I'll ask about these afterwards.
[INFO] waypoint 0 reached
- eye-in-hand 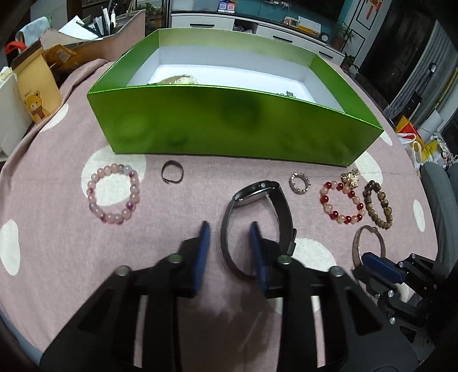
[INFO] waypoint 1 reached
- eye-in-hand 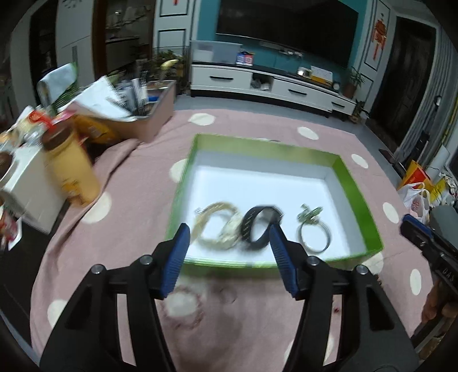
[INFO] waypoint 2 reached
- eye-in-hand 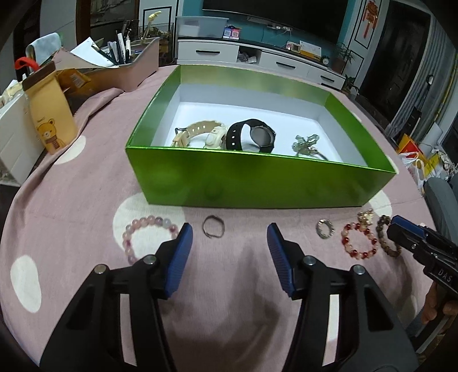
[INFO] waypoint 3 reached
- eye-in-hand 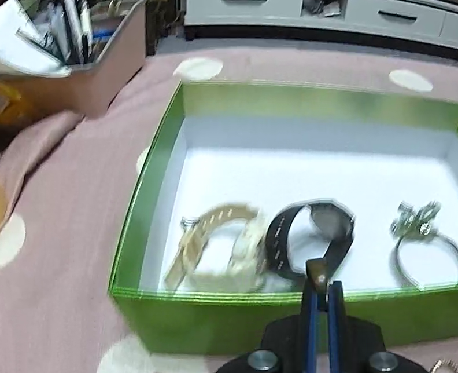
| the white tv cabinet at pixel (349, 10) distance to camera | 1.621 meters |
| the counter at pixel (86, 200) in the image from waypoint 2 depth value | 0.143 meters |
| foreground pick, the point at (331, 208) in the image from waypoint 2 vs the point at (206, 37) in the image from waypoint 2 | The point at (331, 208) in the image from waypoint 2 |
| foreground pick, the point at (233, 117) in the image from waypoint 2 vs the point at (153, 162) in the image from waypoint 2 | The point at (153, 162) in the image from waypoint 2 |
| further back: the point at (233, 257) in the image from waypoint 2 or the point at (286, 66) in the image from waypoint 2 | The point at (286, 66) in the image from waypoint 2 |
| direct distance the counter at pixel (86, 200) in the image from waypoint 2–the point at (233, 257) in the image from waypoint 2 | 0.163 meters |
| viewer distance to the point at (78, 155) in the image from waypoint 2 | 0.177 meters |
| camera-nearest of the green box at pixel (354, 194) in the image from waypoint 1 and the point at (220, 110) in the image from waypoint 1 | The green box at pixel (354, 194) in the image from waypoint 1 |
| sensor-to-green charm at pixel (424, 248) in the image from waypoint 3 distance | 0.243 meters |
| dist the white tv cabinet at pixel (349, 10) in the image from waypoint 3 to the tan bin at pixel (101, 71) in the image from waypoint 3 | 1.651 meters |
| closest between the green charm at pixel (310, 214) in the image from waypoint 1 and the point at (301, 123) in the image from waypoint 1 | The green charm at pixel (310, 214) in the image from waypoint 1 |
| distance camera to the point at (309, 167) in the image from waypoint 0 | 0.176 meters |
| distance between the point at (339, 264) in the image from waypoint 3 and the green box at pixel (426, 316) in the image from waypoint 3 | 0.082 meters |
